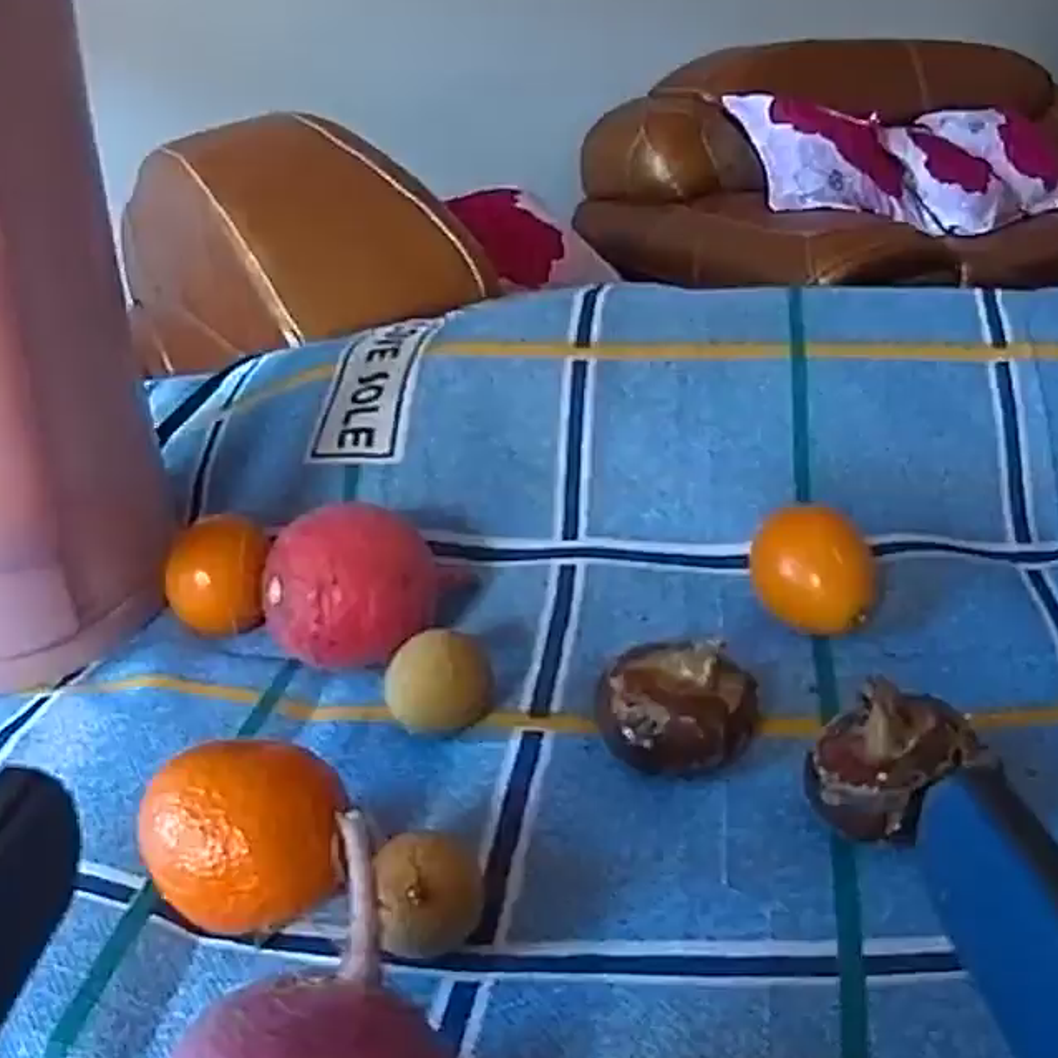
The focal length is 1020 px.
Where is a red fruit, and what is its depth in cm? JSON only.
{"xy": [354, 584], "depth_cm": 27.7}
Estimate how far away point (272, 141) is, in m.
1.344
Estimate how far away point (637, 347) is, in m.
0.364
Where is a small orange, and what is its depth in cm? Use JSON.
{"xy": [234, 816], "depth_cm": 19.7}
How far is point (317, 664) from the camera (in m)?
0.284
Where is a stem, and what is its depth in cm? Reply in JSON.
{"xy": [362, 965], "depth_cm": 14.0}
